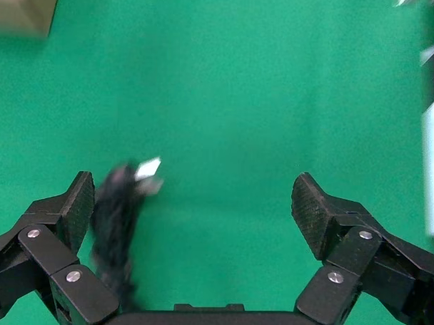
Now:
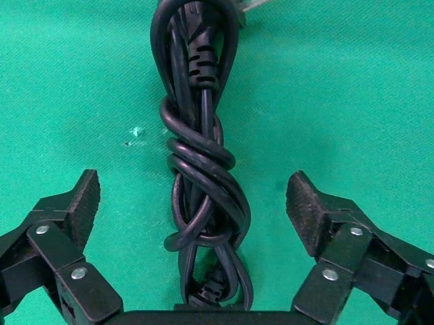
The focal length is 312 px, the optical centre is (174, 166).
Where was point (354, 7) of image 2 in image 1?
[228, 186]
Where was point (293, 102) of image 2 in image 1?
[196, 241]
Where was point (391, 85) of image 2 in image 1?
[254, 231]
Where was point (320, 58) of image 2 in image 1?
[211, 214]
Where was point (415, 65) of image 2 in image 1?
[267, 220]
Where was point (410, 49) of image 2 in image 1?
[263, 211]
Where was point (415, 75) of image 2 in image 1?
[267, 226]
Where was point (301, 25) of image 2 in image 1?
[199, 194]
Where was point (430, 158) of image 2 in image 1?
[284, 278]
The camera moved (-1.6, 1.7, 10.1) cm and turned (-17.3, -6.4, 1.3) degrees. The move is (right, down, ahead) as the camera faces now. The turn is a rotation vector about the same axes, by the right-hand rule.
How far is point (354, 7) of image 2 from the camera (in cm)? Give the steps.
Same point in image 1: (228, 186)
Lens distortion: small
Corrected for the turn = (228, 186) rotated by (17.3, 6.4, -1.3) degrees = (266, 88)
Shift in x = 266 - 354 = -88 px
Pixels from centre = 266 - 174 = 92 px
Depth = (focal length * move right - pixels from centre * move ahead) / shift = (312 * (-1.6) - 92 * 10.1) / (-88) = (-499.2 - 929.2) / (-88) = -1428.4 / (-88) = 16.2 cm
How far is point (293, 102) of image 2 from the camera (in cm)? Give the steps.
Same point in image 1: (196, 241)
Lens distortion: small
Corrected for the turn = (196, 241) rotated by (17.3, 6.4, -1.3) degrees = (231, 145)
Shift in x = 231 - 293 = -62 px
Pixels from centre = 231 - 174 = 57 px
Depth = (focal length * move right - pixels from centre * move ahead) / shift = (312 * (-1.6) - 57 * 10.1) / (-62) = (-499.2 - 575.7) / (-62) = -1074.9 / (-62) = 17.3 cm
